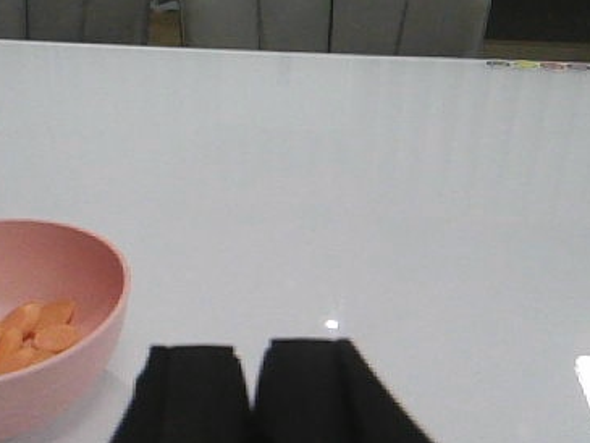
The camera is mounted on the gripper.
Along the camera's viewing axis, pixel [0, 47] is 0.868 m out.
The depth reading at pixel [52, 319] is 0.395 m.
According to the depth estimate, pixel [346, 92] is 0.780 m from the camera.
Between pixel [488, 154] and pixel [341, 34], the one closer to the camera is pixel [488, 154].
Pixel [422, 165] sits 0.637 m from the camera.
